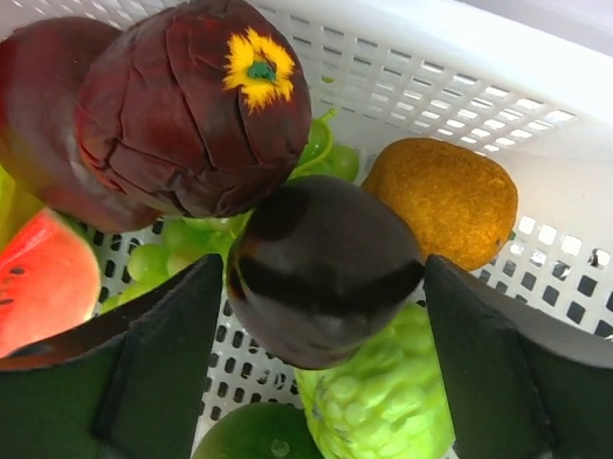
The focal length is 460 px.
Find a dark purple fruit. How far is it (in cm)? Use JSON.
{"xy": [323, 273], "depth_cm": 12.6}
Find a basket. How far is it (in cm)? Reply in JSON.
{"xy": [604, 190], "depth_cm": 15.2}
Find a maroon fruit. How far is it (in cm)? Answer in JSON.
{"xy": [194, 103], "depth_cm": 11.3}
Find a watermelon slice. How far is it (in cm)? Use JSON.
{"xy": [19, 296], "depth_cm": 19.0}
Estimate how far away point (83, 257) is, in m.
0.198
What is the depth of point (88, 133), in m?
0.123
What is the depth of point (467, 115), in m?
0.165
